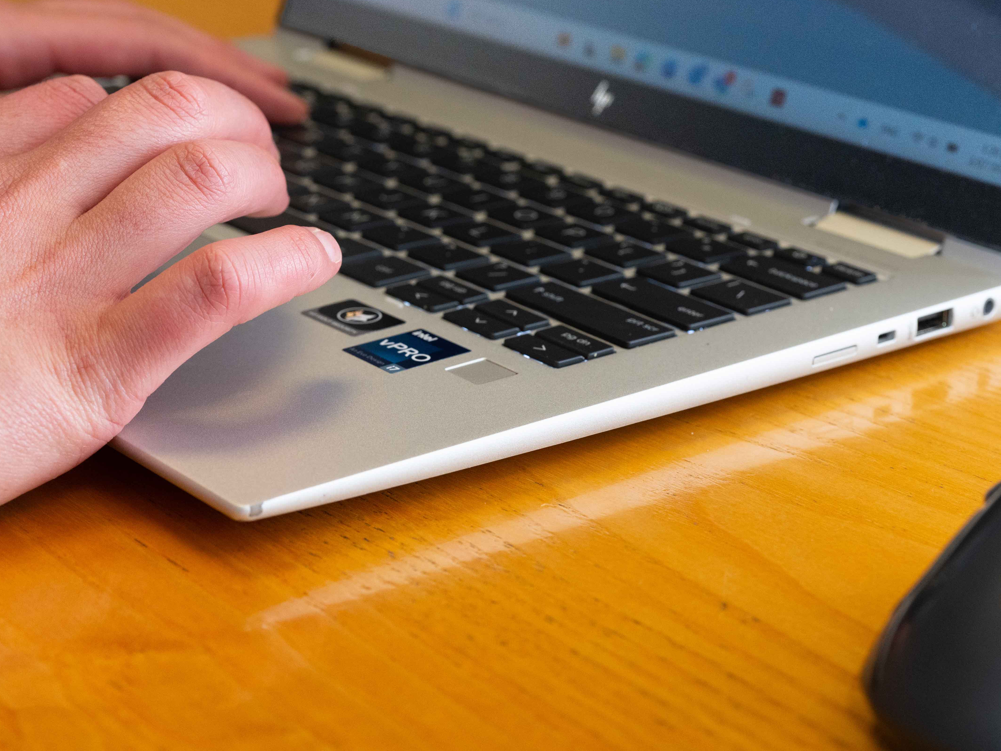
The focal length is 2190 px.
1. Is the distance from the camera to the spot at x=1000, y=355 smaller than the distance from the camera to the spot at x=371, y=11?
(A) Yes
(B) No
(A) Yes
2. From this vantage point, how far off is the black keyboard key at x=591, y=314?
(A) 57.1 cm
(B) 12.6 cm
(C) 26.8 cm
(A) 57.1 cm
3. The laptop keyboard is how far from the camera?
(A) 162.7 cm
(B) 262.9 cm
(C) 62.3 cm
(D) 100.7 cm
(C) 62.3 cm
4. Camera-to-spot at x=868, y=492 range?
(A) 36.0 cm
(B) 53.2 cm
(B) 53.2 cm
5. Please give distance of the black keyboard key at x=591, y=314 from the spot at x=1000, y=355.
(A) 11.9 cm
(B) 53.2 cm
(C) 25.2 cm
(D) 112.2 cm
(A) 11.9 cm
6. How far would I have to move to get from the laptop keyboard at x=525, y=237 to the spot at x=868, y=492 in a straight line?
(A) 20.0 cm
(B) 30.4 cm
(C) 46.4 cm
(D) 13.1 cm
(D) 13.1 cm
